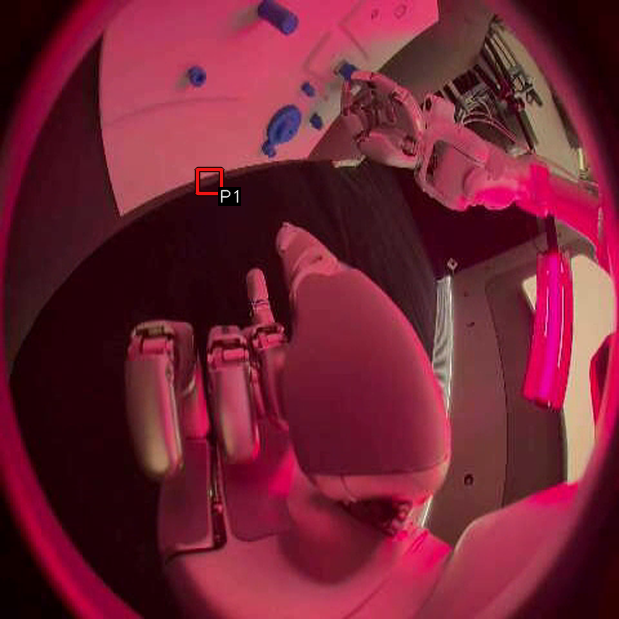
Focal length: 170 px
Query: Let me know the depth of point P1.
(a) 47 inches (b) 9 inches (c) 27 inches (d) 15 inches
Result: b
